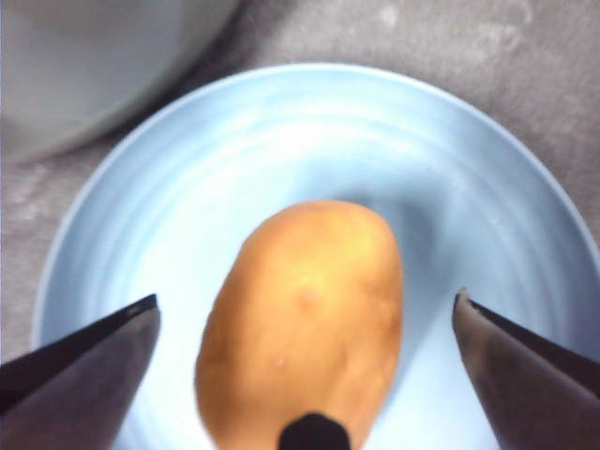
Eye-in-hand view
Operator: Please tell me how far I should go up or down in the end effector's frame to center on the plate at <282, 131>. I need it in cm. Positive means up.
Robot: 4.6
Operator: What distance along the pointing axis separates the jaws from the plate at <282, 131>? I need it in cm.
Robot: 5.7
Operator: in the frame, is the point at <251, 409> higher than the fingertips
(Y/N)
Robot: N
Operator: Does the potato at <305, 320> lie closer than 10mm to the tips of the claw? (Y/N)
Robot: N
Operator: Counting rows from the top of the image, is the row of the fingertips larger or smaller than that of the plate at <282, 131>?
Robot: larger
